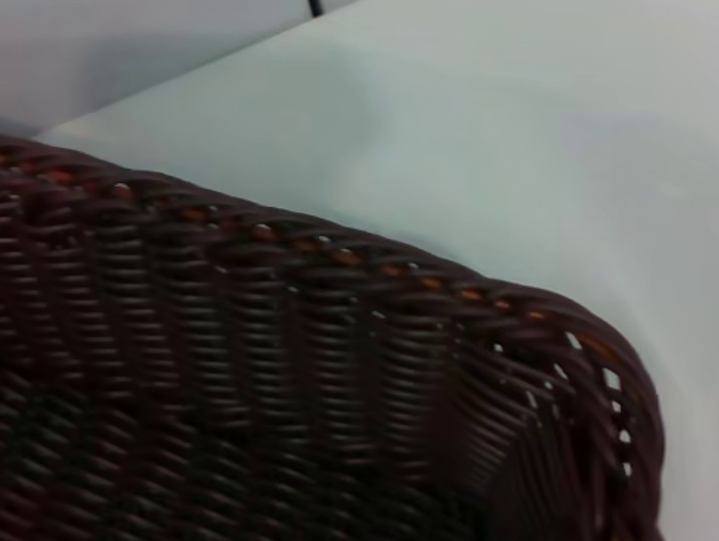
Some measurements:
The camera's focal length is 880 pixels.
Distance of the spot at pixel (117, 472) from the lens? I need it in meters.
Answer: 0.37 meters
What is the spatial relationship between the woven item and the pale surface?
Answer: The woven basket is on the white surface.
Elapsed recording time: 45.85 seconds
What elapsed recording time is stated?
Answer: 45.85 seconds
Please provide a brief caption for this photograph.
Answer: Dark woven basket on a white surface
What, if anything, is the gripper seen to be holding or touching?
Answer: No gripper or held object is visible
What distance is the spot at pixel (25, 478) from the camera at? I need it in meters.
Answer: 0.37 meters
